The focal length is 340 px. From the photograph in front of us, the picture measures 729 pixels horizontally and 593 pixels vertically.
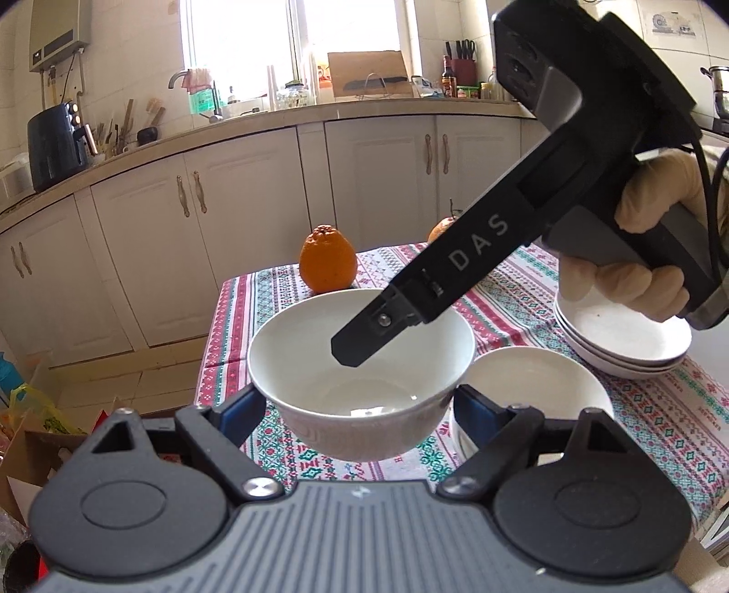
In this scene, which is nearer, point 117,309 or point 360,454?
point 360,454

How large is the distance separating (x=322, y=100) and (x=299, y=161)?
512 mm

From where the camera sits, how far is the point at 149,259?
3.354ft

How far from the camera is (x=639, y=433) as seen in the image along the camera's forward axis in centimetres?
21.5

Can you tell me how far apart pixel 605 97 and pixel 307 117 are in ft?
3.271

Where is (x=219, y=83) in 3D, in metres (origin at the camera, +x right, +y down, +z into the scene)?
(-0.658, -1.038, 1.231)

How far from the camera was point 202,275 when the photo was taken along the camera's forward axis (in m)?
1.108

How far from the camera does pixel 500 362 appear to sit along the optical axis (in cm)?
22.9

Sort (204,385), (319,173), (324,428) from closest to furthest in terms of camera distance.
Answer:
(324,428), (204,385), (319,173)

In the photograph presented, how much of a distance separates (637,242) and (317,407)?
17.5 centimetres

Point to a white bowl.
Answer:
(360, 369)

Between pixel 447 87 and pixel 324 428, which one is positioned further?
pixel 447 87

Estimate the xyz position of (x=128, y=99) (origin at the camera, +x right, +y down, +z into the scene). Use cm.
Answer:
(-105.7, -94.1, 105.3)

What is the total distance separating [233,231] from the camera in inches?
41.79

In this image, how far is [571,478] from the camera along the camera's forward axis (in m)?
0.054

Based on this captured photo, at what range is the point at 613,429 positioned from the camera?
0.072m

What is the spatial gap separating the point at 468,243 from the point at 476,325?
1.024 feet

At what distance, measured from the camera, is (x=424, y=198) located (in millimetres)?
1165
